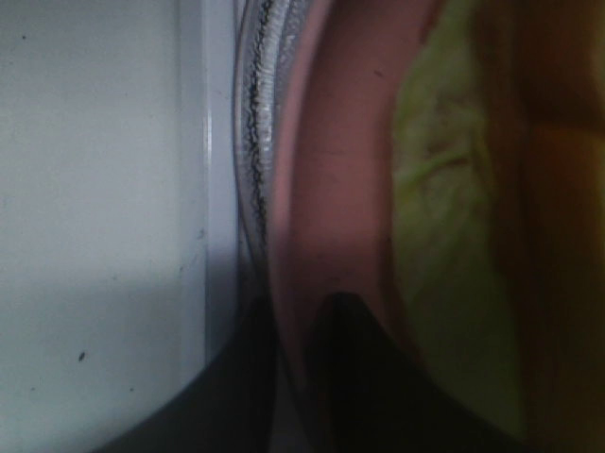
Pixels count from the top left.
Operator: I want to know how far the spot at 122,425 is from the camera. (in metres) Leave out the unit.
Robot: 0.159
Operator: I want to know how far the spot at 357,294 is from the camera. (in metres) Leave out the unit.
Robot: 0.116
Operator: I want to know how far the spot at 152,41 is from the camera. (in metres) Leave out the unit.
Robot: 0.164
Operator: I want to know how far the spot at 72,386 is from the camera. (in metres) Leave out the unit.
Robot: 0.153
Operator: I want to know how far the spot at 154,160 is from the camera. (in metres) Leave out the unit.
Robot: 0.164
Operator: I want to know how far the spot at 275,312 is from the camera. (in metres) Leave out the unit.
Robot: 0.108
